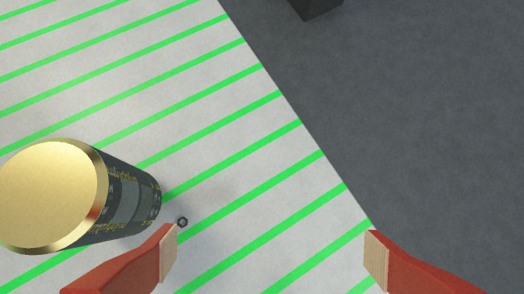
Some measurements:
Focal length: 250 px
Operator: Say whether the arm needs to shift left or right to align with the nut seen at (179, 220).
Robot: left
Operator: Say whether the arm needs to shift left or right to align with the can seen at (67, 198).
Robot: left
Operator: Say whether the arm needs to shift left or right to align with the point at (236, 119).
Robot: left
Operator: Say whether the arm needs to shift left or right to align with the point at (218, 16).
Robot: left
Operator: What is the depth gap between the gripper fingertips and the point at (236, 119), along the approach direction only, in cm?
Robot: 14.7
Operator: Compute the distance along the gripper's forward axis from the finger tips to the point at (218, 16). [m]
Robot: 0.195
